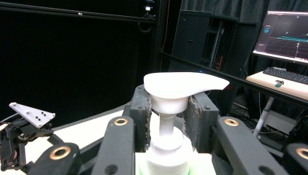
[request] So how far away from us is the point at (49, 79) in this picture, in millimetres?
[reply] Depth: 1152 millimetres.
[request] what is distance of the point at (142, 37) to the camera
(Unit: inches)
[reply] About 61.9 inches.
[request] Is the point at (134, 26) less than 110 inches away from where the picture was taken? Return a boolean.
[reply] true
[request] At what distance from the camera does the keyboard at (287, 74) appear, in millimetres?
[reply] Depth: 1214 millimetres.
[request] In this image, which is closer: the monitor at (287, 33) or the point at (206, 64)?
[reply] Looks like the monitor at (287, 33).
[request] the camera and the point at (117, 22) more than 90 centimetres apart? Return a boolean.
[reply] true
